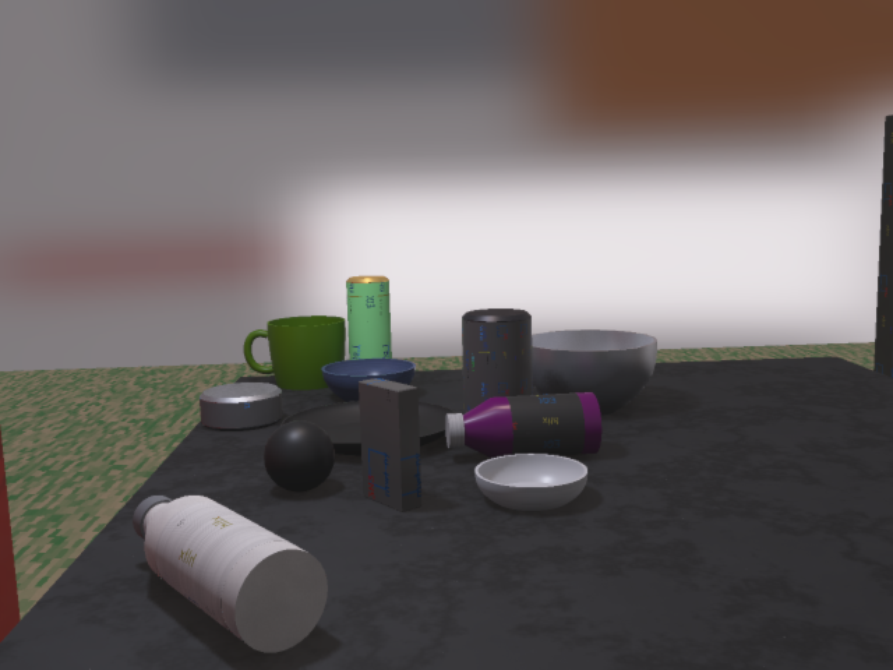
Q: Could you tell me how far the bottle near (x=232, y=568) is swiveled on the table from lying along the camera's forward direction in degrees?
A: about 39 deg
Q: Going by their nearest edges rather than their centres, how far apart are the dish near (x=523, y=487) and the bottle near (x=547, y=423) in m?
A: about 0.041 m
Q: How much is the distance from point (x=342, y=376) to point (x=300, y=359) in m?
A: about 0.116 m
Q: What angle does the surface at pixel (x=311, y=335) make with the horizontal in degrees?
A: about 89 deg
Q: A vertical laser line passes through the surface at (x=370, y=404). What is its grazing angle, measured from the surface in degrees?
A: about 0 deg
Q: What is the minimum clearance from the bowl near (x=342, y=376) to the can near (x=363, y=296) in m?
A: about 0.006 m
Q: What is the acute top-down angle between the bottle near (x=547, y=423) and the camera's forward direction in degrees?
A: about 83 deg
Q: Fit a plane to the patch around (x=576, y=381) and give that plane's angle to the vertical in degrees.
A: about 18 deg
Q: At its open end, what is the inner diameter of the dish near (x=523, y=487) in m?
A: about 0.082 m
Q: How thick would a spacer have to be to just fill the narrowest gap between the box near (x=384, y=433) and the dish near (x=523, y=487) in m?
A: about 0.042 m
